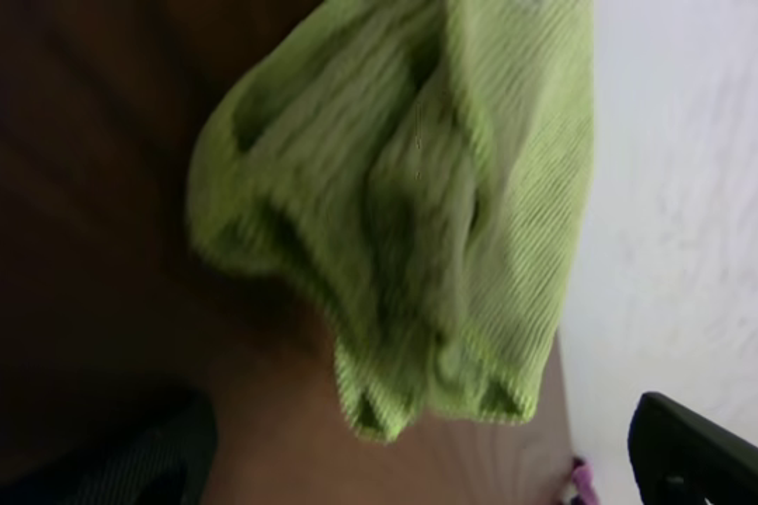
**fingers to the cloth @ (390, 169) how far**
5 cm.

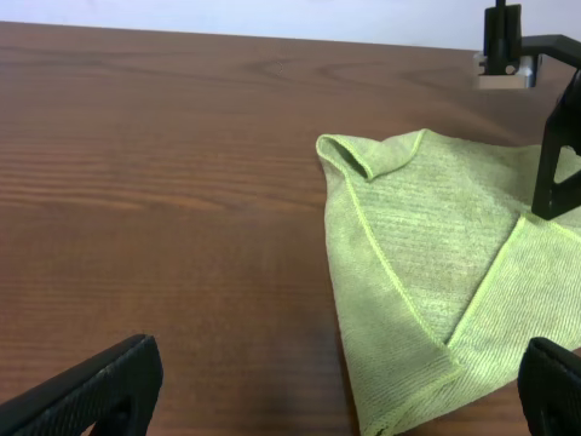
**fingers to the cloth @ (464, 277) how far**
21 cm.

